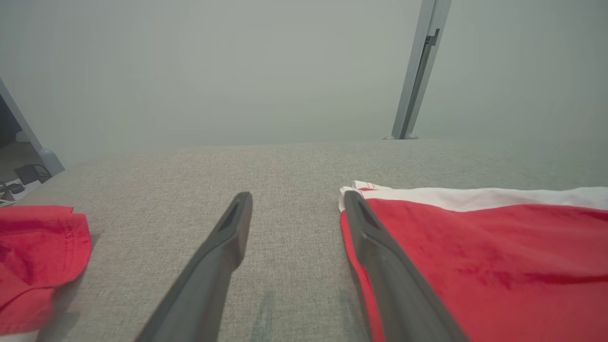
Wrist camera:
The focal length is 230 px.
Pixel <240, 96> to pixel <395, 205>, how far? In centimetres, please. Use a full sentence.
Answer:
Pixel <395, 205> lies at a distance from pixel <240, 96> of about 50.4 cm.
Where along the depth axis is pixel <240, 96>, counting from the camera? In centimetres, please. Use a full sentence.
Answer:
Pixel <240, 96> appears at a camera distance of 57.4 cm.
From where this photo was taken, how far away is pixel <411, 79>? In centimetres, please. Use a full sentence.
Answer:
Pixel <411, 79> lies at roughly 58.5 cm from the camera.
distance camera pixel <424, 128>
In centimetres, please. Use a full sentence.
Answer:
Pixel <424, 128> is at a depth of 67.2 cm.
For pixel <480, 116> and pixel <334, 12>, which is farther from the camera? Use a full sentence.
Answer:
Of the two, pixel <480, 116> and pixel <334, 12>, the farther is pixel <480, 116>.
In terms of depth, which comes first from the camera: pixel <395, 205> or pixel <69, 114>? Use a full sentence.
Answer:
Comparing pixel <395, 205> and pixel <69, 114>, the smaller distance from the camera belongs to pixel <395, 205>.
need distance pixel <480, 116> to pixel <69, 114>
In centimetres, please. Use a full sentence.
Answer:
From pixel <480, 116> to pixel <69, 114> it is 110.6 cm.
